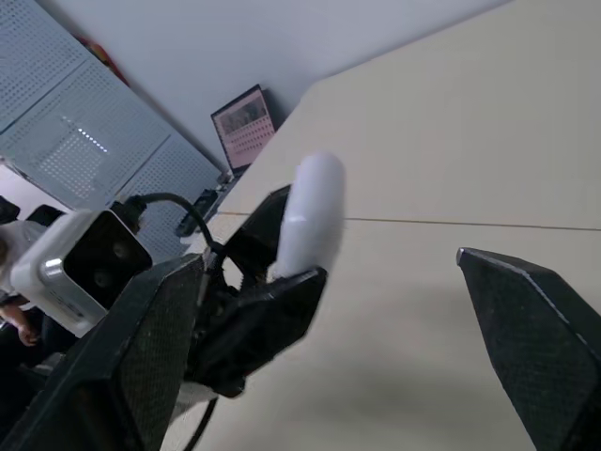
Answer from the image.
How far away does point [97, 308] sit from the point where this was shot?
0.162m.
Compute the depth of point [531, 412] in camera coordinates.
0.072m.
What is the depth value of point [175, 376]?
0.079m.
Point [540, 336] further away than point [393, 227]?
No.
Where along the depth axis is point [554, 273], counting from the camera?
0.075m.
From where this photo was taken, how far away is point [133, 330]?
0.063m.
